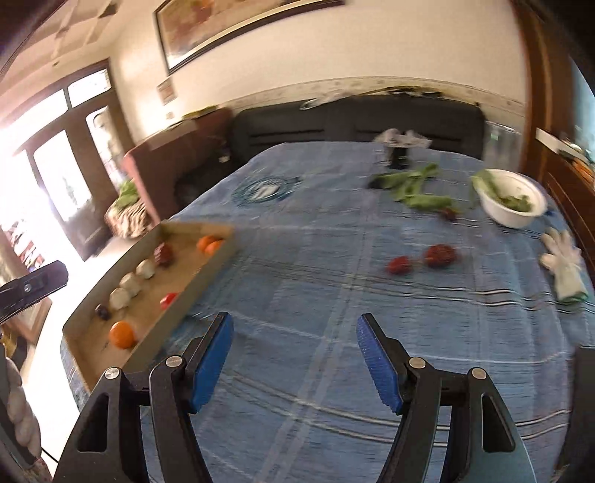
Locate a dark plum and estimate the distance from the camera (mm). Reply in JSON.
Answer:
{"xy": [102, 312], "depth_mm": 255}

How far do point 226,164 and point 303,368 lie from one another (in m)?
1.661

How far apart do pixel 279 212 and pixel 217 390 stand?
1.000ft

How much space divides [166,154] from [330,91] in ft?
3.872

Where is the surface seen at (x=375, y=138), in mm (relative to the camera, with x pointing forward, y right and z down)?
(1116, 460, -673)

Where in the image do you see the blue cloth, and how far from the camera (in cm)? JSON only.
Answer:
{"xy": [335, 334], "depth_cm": 21.6}

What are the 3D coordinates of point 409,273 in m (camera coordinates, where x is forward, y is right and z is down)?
(0.250, 0.139, 0.021)

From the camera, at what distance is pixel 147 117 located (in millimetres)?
2156

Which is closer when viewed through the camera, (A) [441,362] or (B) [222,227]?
(A) [441,362]

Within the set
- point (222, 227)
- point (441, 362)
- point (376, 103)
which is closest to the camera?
point (441, 362)

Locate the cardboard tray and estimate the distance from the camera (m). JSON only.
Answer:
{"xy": [208, 273], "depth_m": 0.284}

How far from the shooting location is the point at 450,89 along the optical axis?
854mm

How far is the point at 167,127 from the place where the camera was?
52.69 inches

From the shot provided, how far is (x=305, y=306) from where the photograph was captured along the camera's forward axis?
0.818 feet

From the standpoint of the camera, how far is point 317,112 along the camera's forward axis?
120.8 centimetres

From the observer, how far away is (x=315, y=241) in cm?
32.5

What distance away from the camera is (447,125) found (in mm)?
888

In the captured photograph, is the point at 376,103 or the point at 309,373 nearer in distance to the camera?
the point at 309,373

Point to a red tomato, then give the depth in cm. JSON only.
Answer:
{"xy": [169, 299], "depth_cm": 24.9}

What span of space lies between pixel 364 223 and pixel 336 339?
0.622ft

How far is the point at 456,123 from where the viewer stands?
0.851 meters
